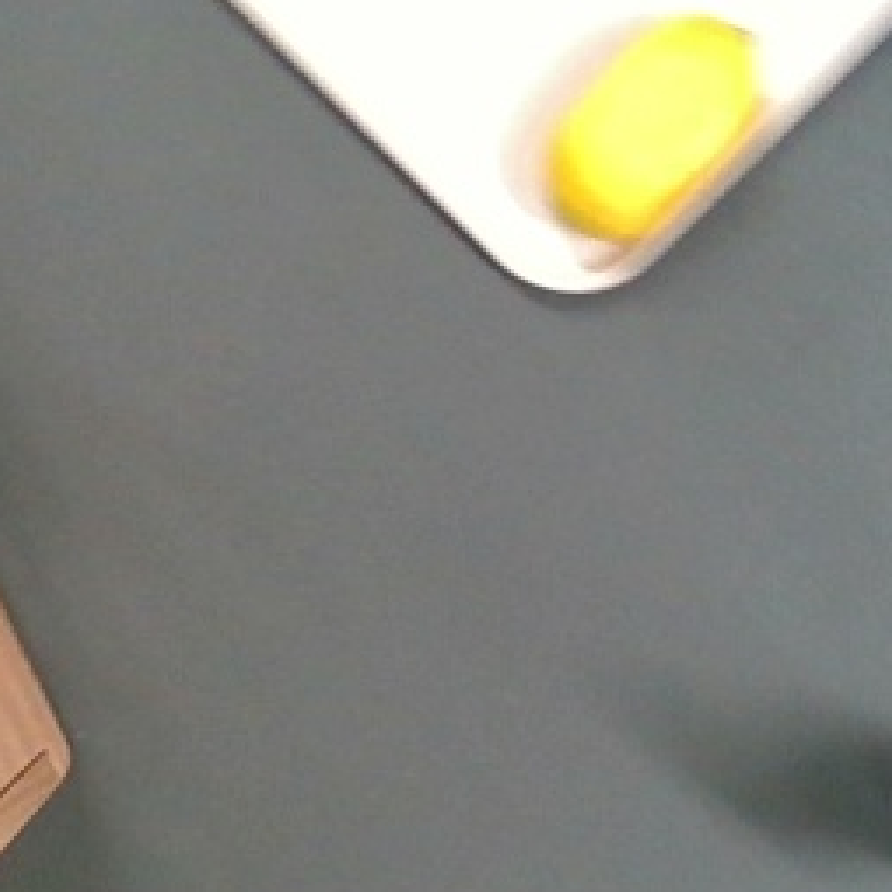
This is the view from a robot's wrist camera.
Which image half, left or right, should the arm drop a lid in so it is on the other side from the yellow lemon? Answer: Left.
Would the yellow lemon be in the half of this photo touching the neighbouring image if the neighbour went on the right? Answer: Yes.
